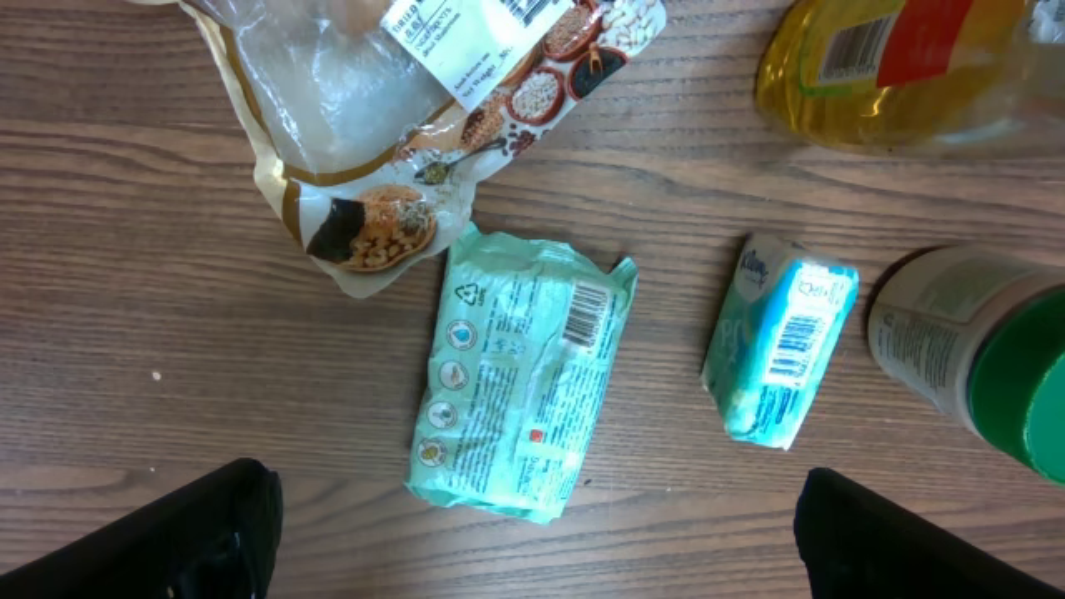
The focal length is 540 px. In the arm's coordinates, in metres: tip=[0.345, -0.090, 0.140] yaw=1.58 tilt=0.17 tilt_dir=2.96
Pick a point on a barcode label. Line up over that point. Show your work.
Barcode label: pixel (589, 305)
Where the gripper would land: (522, 295)
Error right in the picture ~ 0.028 m
Error up in the picture ~ -0.004 m
Picture right, in the arm's axes = (cos(yaw), sin(yaw)) = (cos(1.58), sin(1.58)) = (-0.009, 1.000)
Picture up, in the arm's axes = (-sin(yaw), cos(yaw)) = (-1.000, -0.009)
Move = error right * picture right + error up * picture up = 0.028 * (-0.009, 1.000) + (-0.004) * (-1.000, -0.009) = (0.004, 0.028) m
Target = tip + move = (0.345, -0.090) + (0.004, 0.028) = (0.349, -0.062) m
Length of the move = sqrt(0.004**2 + 0.028**2) = 0.028 m
Lined up to begin with (within 0.02 m)? 0.028 >= 0.02, so no
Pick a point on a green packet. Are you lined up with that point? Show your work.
Green packet: pixel (534, 310)
Where the gripper would land: (522, 295)
Error right in the picture ~ 0.006 m
Error up in the picture ~ -0.007 m
Picture right, in the arm's axes = (cos(yaw), sin(yaw)) = (cos(1.58), sin(1.58)) = (-0.009, 1.000)
Picture up, in the arm's axes = (-sin(yaw), cos(yaw)) = (-1.000, -0.009)
Move = error right * picture right + error up * picture up = 0.006 * (-0.009, 1.000) + (-0.007) * (-1.000, -0.009) = (0.007, 0.006) m
Target = tip + move = (0.345, -0.090) + (0.007, 0.006) = (0.352, -0.084) m
Length of the move = sqrt(0.007**2 + 0.006**2) = 0.009 m
Lined up (within 0.02 m)? 0.009 < 0.02, so yes
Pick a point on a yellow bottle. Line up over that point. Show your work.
Yellow bottle: pixel (926, 77)
Where the gripper would land: (522, 295)
Error right in the picture ~ 0.095 m
Error up in the picture ~ 0.075 m
Picture right, in the arm's axes = (cos(yaw), sin(yaw)) = (cos(1.58), sin(1.58)) = (-0.009, 1.000)
Picture up, in the arm's axes = (-sin(yaw), cos(yaw)) = (-1.000, -0.009)
Move = error right * picture right + error up * picture up = 0.095 * (-0.009, 1.000) + 0.075 * (-1.000, -0.009) = (-0.076, 0.094) m
Target = tip + move = (0.345, -0.090) + (-0.076, 0.094) = (0.269, 0.004) m
Length of the move = sqrt((-0.076)**2 + 0.094**2) = 0.121 m
Lined up to begin with (within 0.02 m)? 0.121 >= 0.02, so no
